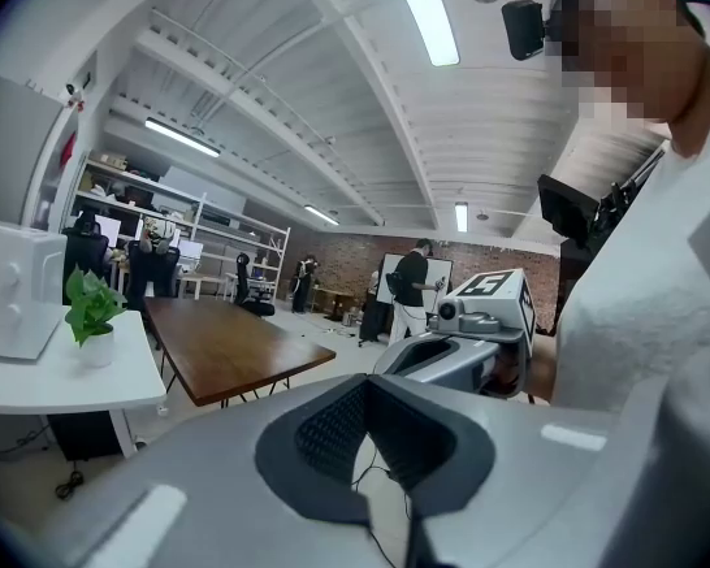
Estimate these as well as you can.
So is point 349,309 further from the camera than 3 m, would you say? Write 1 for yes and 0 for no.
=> 1
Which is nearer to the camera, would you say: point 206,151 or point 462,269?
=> Point 206,151.
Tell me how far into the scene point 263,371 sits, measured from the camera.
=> Roughly 0.59 m.
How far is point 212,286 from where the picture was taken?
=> Roughly 4.23 m.
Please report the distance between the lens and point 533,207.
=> Roughly 2.38 m.
